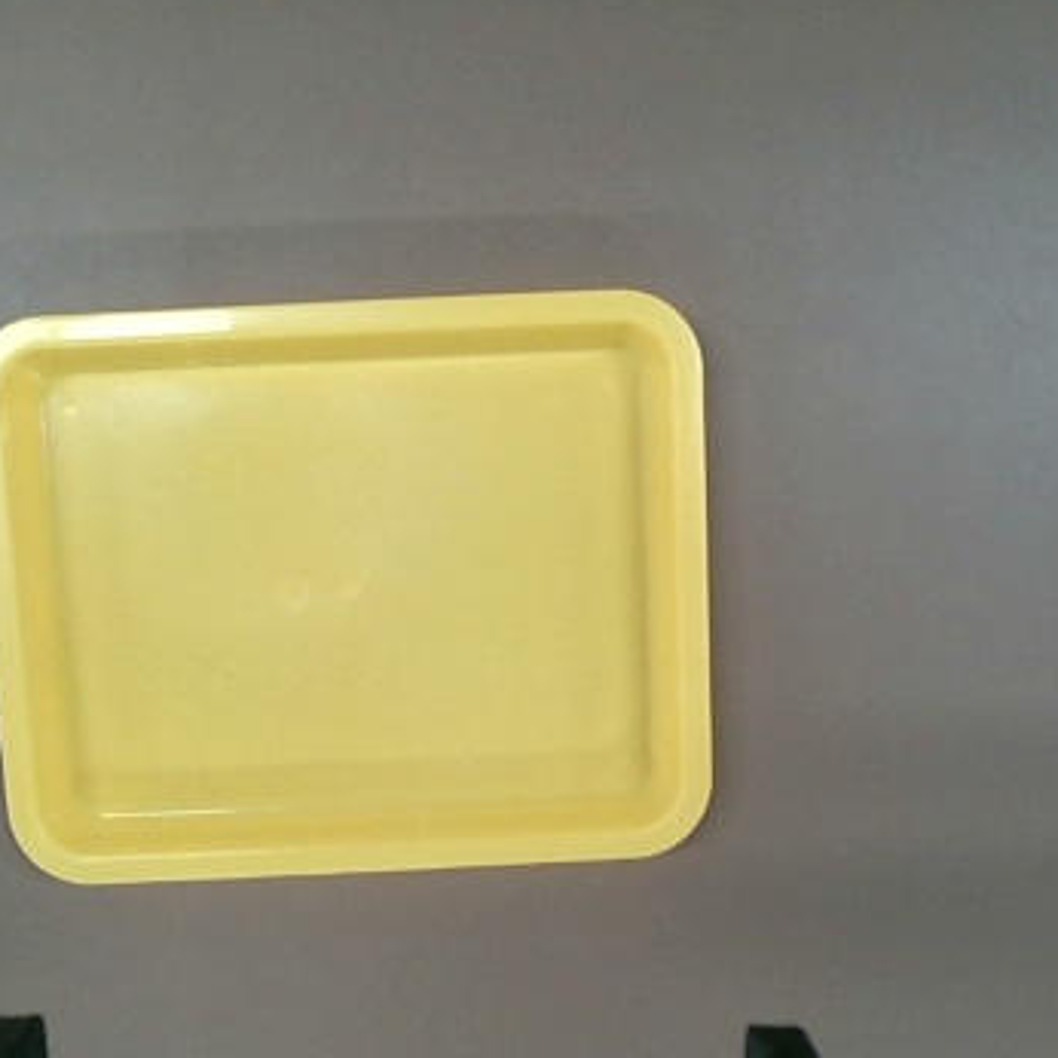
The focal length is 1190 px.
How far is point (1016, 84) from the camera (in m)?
0.546
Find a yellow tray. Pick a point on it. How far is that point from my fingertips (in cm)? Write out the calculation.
Where the fingertips would meet: at (409, 1053), depth ≈ 16.4 cm
Yellow tray: at (347, 570), depth ≈ 57.3 cm
Forward = object depth − fingertip depth = 57.3 − 16.4 = 40.9 cm
Right of the fingertips ≈ -5.7 cm
Down from the fingertips ≈ -8.5 cm
Straight-line distance = √(forward² + right² + down²) = √(40.9² + (-5.7)² + (-8.5)²) = 42.2 cm
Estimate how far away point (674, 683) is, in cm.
56.5
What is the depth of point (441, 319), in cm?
53.0
